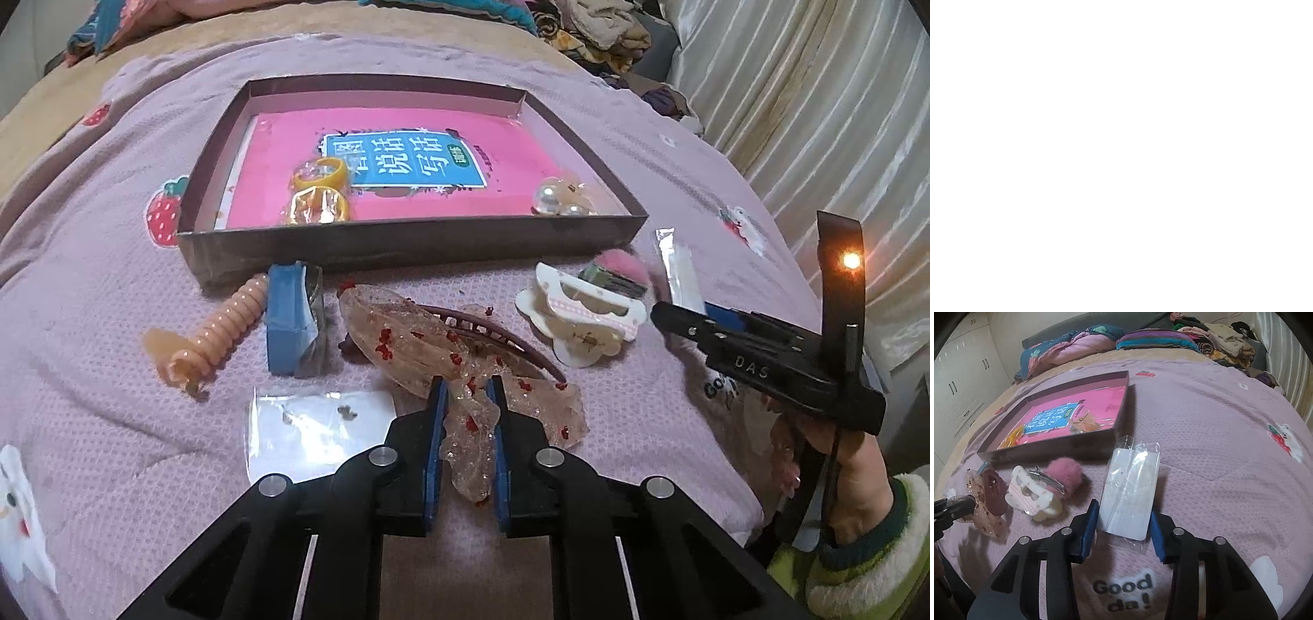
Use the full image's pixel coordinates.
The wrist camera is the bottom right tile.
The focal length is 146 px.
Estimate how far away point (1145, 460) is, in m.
0.119
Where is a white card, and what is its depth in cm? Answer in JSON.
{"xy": [1130, 487], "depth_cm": 11.2}
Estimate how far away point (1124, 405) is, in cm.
18.0
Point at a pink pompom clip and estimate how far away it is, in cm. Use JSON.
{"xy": [1064, 475], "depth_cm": 11.9}
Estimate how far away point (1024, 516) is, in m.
0.128
